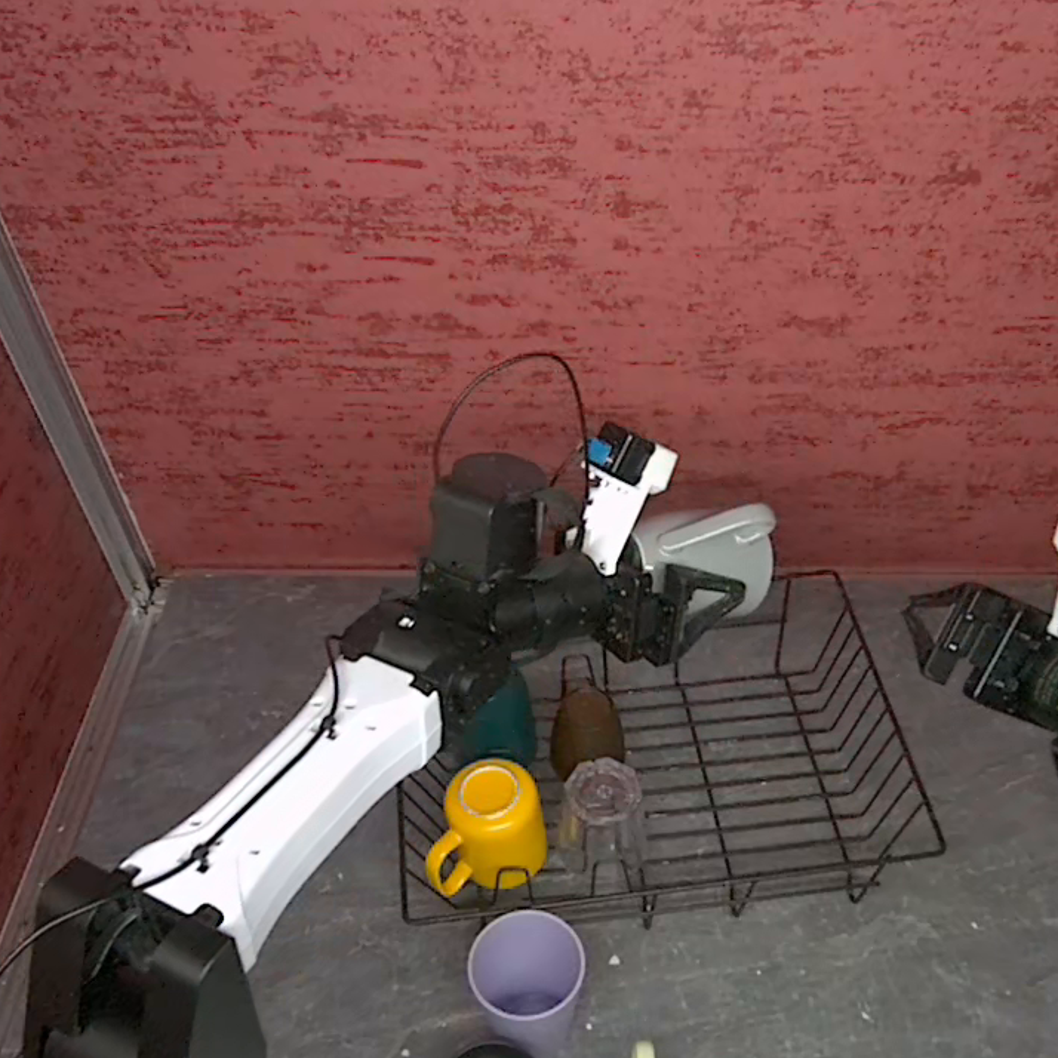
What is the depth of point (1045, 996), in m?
0.924
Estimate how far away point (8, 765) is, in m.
1.013
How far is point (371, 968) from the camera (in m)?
0.938
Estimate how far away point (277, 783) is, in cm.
52.8
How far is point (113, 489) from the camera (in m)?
1.171
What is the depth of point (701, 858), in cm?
99.9
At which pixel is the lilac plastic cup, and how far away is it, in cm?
(528, 965), 83.2 cm
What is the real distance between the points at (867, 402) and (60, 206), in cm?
76.8
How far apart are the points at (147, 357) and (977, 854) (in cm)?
93.7
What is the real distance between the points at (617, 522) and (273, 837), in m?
0.312
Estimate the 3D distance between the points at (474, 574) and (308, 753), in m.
0.151
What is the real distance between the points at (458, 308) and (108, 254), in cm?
31.6
